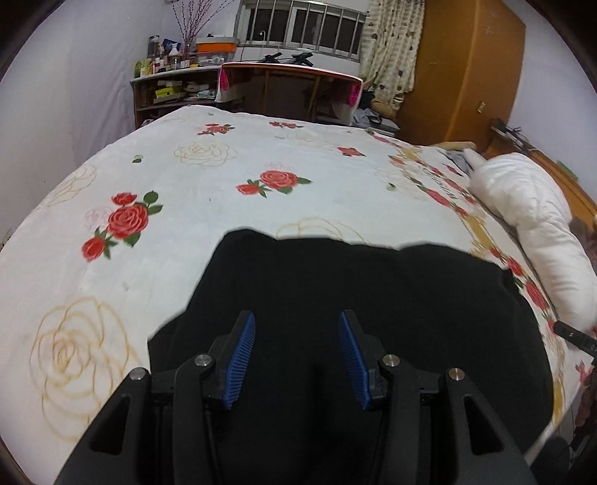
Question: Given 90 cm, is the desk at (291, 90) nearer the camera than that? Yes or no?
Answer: no

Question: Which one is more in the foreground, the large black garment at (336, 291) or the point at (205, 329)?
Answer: point at (205, 329)

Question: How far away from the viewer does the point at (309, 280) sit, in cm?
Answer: 21.2

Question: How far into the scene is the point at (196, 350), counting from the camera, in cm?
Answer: 14.9

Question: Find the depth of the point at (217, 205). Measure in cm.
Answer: 39.3

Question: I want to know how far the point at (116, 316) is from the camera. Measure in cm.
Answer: 20.7

